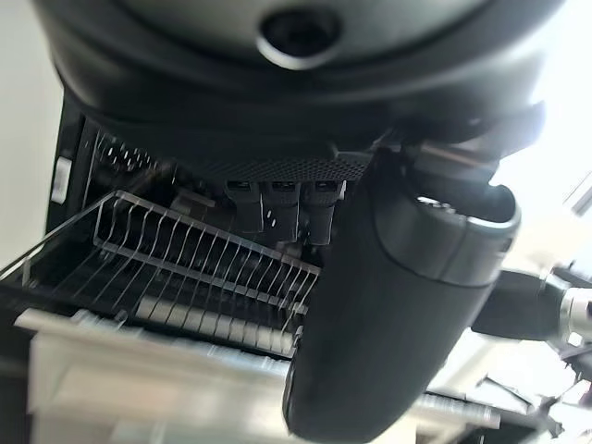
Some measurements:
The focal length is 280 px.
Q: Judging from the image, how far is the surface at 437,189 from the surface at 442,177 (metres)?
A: Estimated: 0.003 m.
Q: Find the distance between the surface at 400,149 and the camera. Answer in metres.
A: 0.060 m from the camera.
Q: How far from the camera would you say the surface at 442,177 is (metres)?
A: Its depth is about 0.061 m.
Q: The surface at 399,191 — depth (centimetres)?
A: Somewhere near 5.9 cm.
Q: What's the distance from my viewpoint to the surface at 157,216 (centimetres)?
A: Its depth is about 41.3 cm.
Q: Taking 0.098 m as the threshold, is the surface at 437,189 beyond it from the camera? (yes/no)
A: No.
